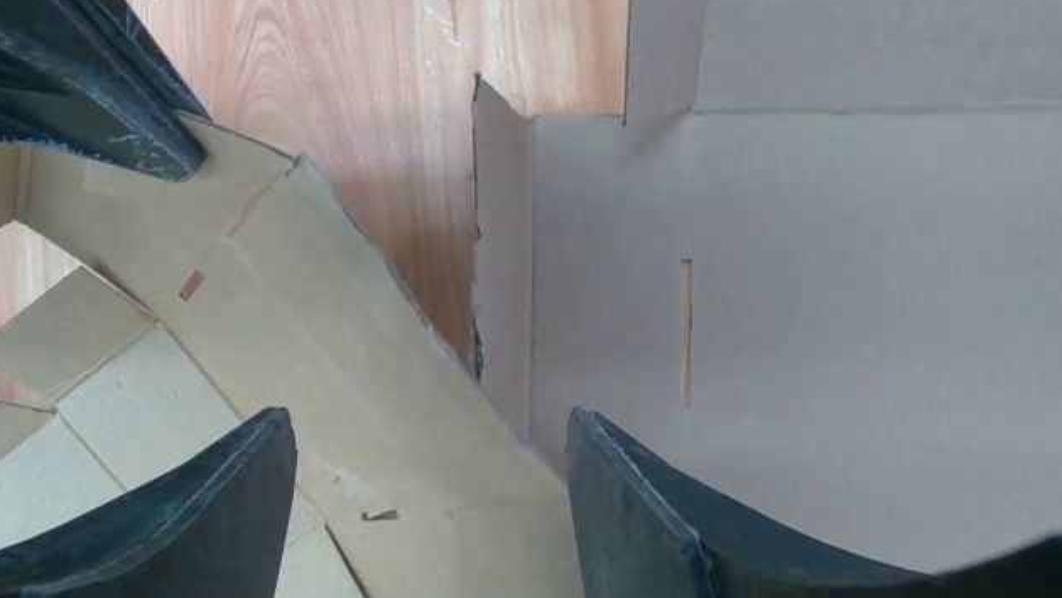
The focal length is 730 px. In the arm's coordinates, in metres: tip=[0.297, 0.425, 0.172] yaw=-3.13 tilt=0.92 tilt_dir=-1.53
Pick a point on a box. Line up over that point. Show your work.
Box: pixel (439, 492)
Going straight down, the gripper lands at: (415, 415)
Gap right in the picture ≈ 0.006 m
Gap up in the picture ≈ -0.025 m
Picture right, in the arm's axes = (cos(yaw), sin(yaw)) = (cos(-3.13), sin(-3.13)) = (-1.000, -0.012)
Picture up, in the arm's axes = (-sin(yaw), cos(yaw)) = (0.012, -1.000)
Move = gap right × picture right + gap up × picture up = 0.006 × (-1.000, -0.012) + (-0.025) × (0.012, -1.000) = (-0.006, 0.025) m
Target = tip + move = (0.297, 0.425) + (-0.006, 0.025) = (0.291, 0.450) m
Length of the move = √((-0.006)² + 0.025²) = 0.026 m
Already lined up (within 0.02 m)? 0.026 ≥ 0.02, so no
